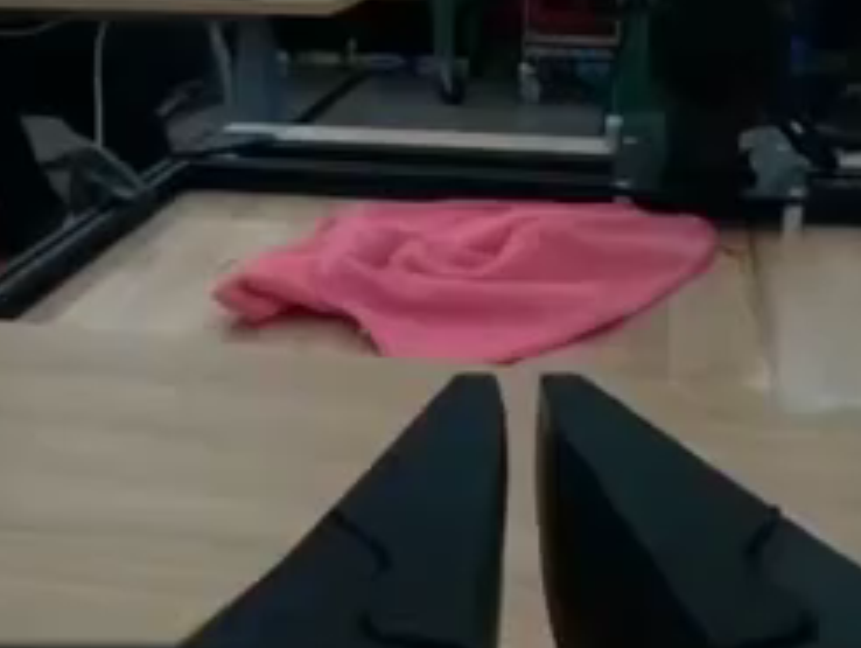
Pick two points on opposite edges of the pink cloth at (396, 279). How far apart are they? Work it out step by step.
Physical size ≈ 24.5 cm
Edge pixels: (236, 276), (677, 286)
Apparent size = √((677 - 236)² + (286 - 276)²) = 441 px
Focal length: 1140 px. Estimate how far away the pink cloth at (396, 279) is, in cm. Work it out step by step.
Depth = focal length × physical size / apparent size = 1140 × 24.5 / 441 = 63.3 cm
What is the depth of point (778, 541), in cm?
7.1
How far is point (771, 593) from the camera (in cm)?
6.4
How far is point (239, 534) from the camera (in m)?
0.353
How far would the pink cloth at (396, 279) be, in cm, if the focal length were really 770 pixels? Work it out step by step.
Depth = focal length × physical size / apparent size = 770 × 24.5 / 441 = 42.8 cm
